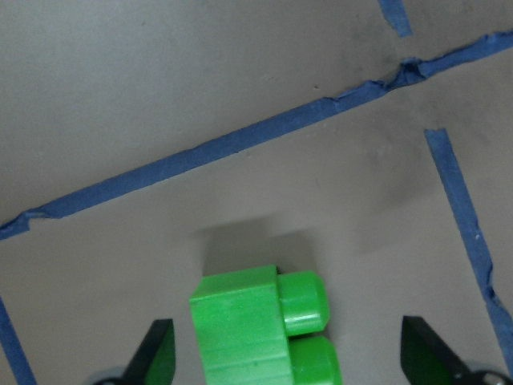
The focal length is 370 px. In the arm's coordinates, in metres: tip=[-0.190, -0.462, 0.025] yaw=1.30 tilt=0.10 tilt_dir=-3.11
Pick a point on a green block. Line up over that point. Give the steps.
Green block: at (246, 312)
Going straight down, the gripper lands at: (285, 326)
Error right in the picture ≈ -0.016 m
Error up in the picture ≈ 0.008 m
Picture right, in the arm's axes = (cos(yaw), sin(yaw)) = (cos(1.30), sin(1.30)) = (0.267, 0.964)
Picture up, in the arm's axes = (-sin(yaw), cos(yaw)) = (-0.964, 0.267)
Move = error right × picture right + error up × picture up = -0.016 × (0.267, 0.964) + 0.008 × (-0.964, 0.267) = (-0.012, -0.013) m
Goal = tip + move = (-0.190, -0.462) + (-0.012, -0.013) = (-0.202, -0.475) m
Length of the move = √((-0.012)² + (-0.013)²) = 0.018 m
Lined up before the move (within 0.02 m)? 0.018 < 0.02, so yes
